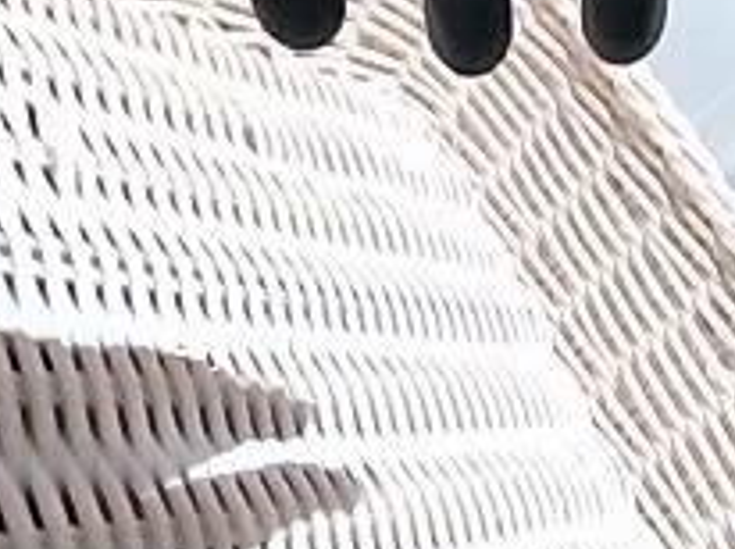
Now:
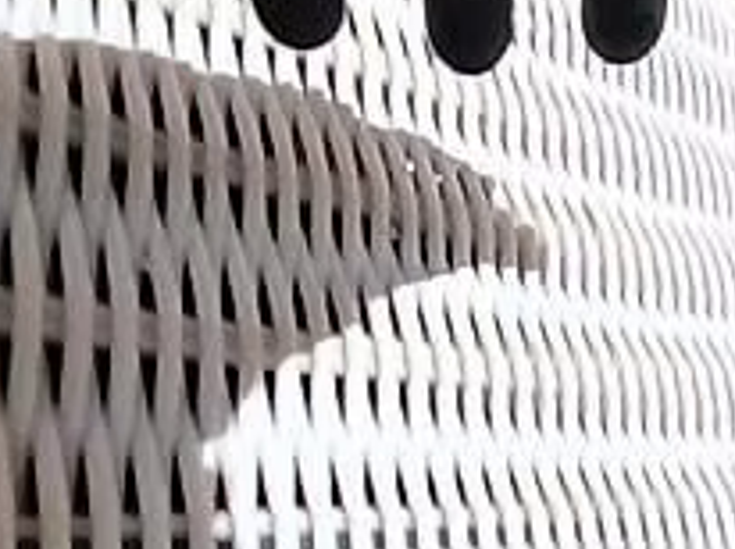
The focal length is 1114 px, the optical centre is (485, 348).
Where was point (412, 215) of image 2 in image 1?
[199, 528]
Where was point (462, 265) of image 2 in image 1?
out of view
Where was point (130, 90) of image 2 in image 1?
out of view
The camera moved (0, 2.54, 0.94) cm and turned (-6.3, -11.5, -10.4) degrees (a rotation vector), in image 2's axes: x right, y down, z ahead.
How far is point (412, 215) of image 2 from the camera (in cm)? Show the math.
Same point in image 1: (199, 528)
Lens distortion: small
With the camera's turn undone = (199, 528) rotated by (6.3, 11.5, 10.4) degrees = (414, 368)
Shift in y = 368 - 215 = 153 px
Pixels from centre = 368 - 348 = 20 px
Depth = (focal length * move down - pixels from centre * move ahead) / shift = (1114 * 2.54 - 20 * 0.94) / 153 = (2829.56 - 18.8) / 153 = 2810.76 / 153 = 18.4 cm
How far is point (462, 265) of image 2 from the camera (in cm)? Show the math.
Same point in image 1: out of view, so can't triangulate
Depth by eye ≈ 18.8 cm
